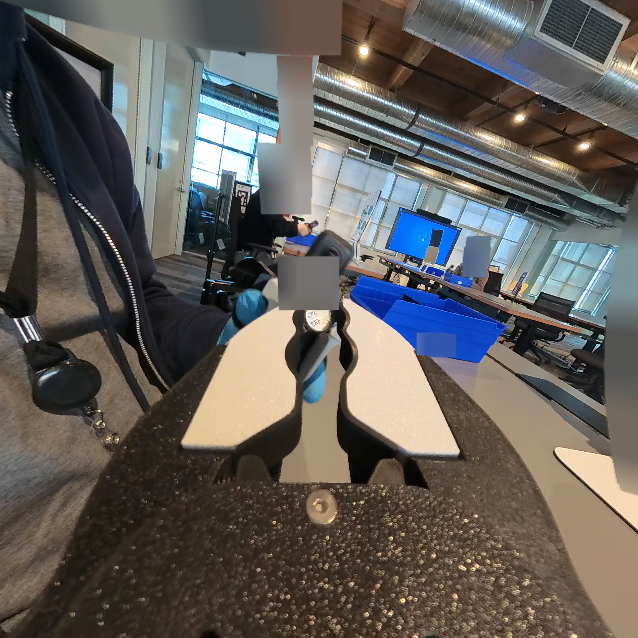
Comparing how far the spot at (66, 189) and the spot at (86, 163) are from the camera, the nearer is the spot at (66, 189).
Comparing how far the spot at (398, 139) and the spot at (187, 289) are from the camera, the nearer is the spot at (187, 289).
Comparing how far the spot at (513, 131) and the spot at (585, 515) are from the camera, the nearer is the spot at (585, 515).
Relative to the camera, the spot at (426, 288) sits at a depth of 4.70 meters.
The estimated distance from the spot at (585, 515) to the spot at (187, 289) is 2.98 meters.
